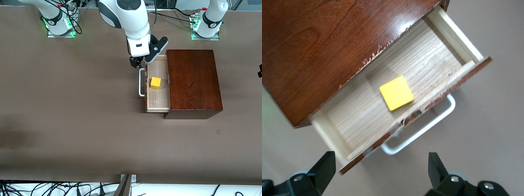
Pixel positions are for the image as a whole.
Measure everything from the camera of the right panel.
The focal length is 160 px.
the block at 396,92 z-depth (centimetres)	28.8
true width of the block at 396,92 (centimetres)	5.1
